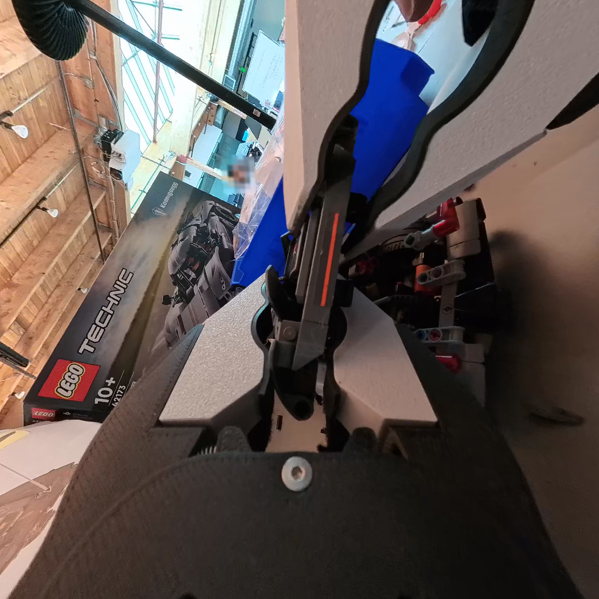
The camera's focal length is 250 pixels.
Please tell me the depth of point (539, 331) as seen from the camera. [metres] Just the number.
0.12
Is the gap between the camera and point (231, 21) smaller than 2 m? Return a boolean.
False
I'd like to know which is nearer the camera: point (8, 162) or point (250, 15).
point (8, 162)
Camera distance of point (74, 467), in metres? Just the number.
0.18
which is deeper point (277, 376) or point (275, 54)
point (275, 54)
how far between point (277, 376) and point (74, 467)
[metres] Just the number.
0.22
